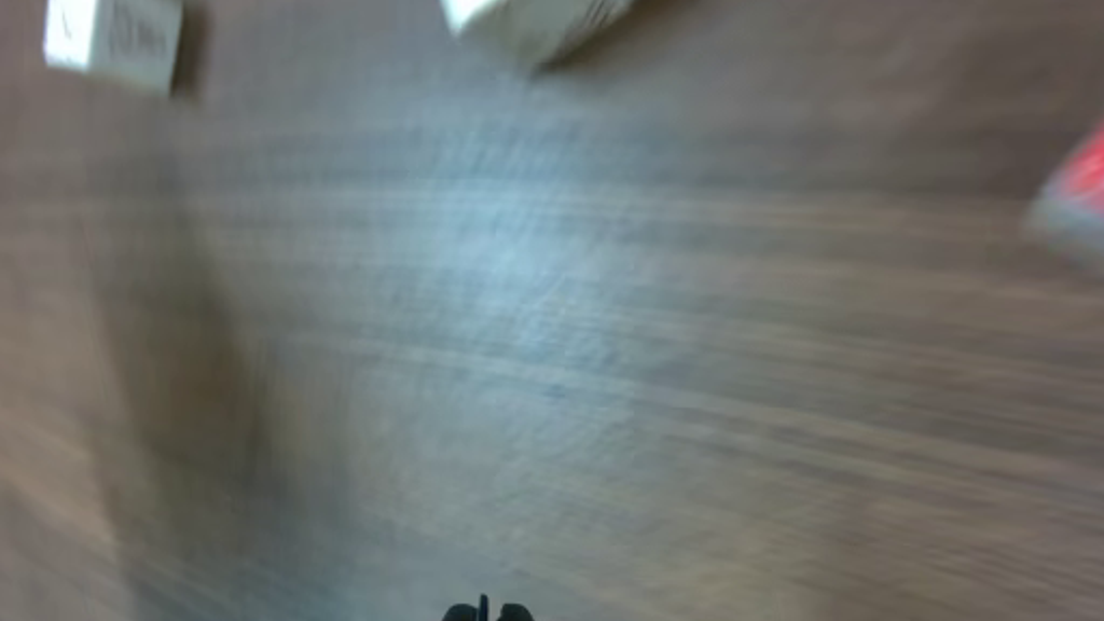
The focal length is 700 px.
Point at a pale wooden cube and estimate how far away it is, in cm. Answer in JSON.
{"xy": [111, 29], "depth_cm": 22.1}
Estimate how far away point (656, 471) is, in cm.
15.1
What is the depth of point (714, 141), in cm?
14.3
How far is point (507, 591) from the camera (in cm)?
17.3
